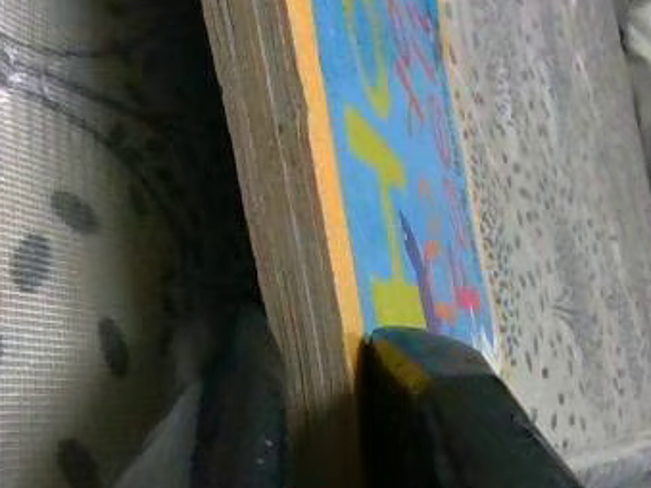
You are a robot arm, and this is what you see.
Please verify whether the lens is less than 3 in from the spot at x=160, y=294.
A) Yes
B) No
B

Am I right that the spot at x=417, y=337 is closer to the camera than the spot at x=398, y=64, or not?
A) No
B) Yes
B

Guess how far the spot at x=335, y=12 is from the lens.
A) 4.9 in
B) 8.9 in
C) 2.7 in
A

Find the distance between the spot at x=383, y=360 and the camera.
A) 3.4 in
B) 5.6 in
A

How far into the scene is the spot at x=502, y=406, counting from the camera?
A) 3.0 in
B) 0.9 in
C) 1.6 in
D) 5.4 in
A

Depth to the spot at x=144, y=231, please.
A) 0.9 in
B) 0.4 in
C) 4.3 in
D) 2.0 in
C

